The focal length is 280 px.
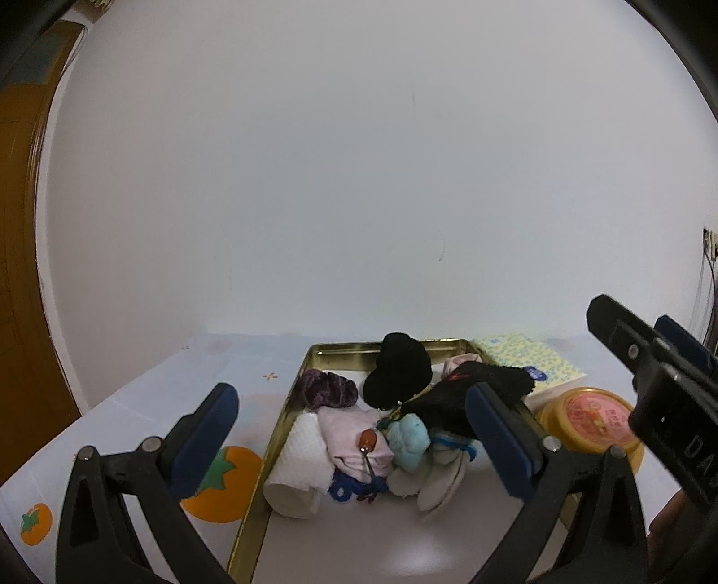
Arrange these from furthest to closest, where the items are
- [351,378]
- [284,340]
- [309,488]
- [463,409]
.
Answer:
[284,340]
[351,378]
[463,409]
[309,488]

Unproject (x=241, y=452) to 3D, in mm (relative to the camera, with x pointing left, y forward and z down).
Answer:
(96, 201, 125)

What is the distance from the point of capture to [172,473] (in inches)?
2.06

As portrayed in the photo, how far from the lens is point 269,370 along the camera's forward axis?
0.35m

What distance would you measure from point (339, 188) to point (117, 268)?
575mm

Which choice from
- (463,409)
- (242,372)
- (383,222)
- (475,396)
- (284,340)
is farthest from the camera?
(284,340)

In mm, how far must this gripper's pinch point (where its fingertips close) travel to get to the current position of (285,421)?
97

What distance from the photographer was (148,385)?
0.30m

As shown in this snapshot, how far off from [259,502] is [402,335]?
0.19 m

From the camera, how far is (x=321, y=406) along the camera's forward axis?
0.763ft

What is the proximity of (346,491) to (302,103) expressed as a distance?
1.591 feet

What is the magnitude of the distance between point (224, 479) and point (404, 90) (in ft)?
1.69

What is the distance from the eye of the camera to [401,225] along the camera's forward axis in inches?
15.07

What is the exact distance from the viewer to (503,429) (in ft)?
0.23

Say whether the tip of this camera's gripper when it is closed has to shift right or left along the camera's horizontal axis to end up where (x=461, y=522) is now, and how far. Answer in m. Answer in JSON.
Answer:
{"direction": "right", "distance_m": 0.070}

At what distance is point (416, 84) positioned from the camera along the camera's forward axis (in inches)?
12.03

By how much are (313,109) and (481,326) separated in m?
0.43

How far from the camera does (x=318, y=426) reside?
0.647 ft

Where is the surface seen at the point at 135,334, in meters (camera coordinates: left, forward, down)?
(0.549, 0.537, 0.068)

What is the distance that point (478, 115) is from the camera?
1.007 ft

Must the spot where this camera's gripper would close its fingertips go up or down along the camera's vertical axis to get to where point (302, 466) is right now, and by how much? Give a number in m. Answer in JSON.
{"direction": "down", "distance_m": 0.062}

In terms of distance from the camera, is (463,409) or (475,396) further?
(463,409)

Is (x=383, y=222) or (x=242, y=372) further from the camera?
(x=383, y=222)

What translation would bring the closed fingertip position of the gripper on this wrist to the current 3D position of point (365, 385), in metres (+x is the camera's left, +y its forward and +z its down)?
(-0.014, 0.146, 0.046)

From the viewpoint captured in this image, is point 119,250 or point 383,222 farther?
point 119,250

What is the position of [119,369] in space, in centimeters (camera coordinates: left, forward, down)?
(70.6, 59.9, 18.6)

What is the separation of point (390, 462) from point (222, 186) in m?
0.46
